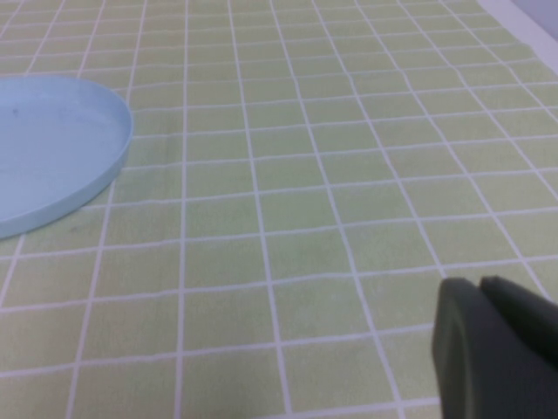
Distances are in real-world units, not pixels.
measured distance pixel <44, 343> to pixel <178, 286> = 0.075 m.
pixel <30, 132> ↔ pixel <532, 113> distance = 0.422 m.
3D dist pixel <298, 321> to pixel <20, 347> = 0.148 m.
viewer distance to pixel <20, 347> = 0.281 m.
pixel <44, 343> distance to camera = 0.282 m.
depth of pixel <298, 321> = 0.291 m.
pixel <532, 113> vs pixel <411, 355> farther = Pixel <532, 113>.
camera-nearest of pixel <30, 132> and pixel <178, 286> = Pixel <178, 286>.
